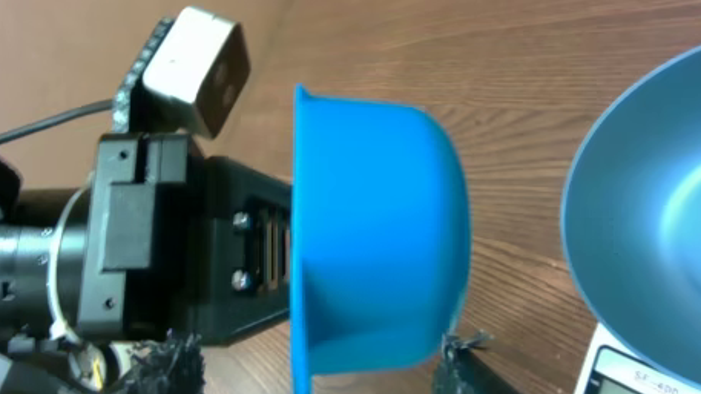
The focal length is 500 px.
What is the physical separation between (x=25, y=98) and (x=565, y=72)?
27.84 inches

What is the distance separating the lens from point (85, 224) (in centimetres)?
16.4

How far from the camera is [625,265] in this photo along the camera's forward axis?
0.28m

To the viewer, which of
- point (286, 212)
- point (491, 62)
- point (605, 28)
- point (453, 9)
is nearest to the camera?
point (286, 212)

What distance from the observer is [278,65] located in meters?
0.86

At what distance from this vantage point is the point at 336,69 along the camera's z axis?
27.88 inches

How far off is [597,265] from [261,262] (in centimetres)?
18.6

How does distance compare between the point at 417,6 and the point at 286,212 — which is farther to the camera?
the point at 417,6

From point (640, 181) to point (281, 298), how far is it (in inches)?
8.93

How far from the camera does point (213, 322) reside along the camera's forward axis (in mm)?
160

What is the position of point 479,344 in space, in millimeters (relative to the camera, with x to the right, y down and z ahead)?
(98, 112, 388)

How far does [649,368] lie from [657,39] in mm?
240

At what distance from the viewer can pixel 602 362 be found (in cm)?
31.1

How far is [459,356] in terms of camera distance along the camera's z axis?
0.09 metres

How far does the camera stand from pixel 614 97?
0.39 m

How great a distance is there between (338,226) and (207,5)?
808mm

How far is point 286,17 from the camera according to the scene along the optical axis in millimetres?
914

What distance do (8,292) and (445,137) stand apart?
0.15m

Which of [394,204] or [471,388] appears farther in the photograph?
[394,204]

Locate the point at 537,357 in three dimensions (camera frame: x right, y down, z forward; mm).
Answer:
(131, 113, 360)

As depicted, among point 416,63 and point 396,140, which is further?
point 416,63

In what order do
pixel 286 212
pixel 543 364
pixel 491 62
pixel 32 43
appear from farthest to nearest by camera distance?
pixel 32 43 > pixel 491 62 > pixel 543 364 > pixel 286 212

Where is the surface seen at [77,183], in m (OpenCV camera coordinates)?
(-0.445, -0.022, 0.785)
